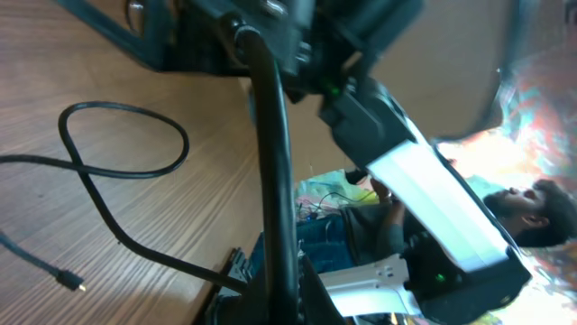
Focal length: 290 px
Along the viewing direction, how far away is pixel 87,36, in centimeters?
43.7 cm

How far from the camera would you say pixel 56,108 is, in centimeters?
37.0 cm

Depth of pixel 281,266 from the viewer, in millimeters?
65 mm

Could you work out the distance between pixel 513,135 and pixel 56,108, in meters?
2.801 m

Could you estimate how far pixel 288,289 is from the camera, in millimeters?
65 mm

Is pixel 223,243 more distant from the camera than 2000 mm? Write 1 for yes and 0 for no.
0

